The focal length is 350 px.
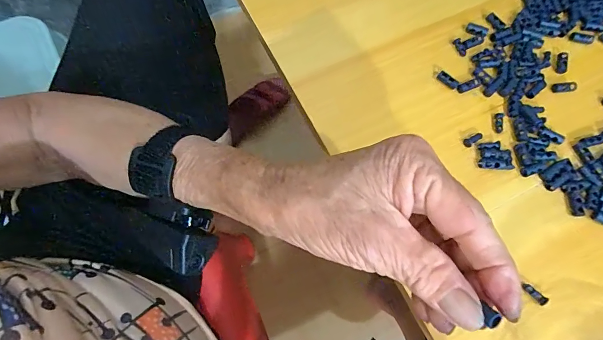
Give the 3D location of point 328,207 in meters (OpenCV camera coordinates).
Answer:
(0.012, 0.018, 0.163)

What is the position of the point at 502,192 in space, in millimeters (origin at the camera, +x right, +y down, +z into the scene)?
(155, 18, 272)

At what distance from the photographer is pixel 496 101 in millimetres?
295

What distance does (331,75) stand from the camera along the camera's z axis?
0.303 m

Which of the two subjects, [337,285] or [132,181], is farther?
[337,285]

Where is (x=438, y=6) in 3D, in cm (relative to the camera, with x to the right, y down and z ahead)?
(12.7, -15.2, 32.8)

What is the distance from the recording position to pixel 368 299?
708 millimetres

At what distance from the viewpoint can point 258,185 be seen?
0.183 meters

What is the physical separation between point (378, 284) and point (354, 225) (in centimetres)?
60.3

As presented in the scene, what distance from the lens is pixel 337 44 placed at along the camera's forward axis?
0.312 m

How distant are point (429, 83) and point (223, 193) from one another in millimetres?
206

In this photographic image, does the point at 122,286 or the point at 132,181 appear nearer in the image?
the point at 132,181

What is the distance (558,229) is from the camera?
265 millimetres

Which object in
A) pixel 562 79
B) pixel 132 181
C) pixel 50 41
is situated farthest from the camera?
pixel 50 41

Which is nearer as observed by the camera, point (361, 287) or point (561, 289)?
point (561, 289)

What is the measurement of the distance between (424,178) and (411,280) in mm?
46

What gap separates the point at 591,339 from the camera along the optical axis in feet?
0.792

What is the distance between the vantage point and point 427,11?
0.326 metres

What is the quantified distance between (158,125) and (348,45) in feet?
0.578

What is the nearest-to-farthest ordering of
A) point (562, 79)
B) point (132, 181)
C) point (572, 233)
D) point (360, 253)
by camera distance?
point (360, 253) < point (132, 181) < point (572, 233) < point (562, 79)

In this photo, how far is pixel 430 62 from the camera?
0.310m

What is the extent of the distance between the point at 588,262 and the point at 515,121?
0.383 feet

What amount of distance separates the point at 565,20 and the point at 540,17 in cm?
2.4
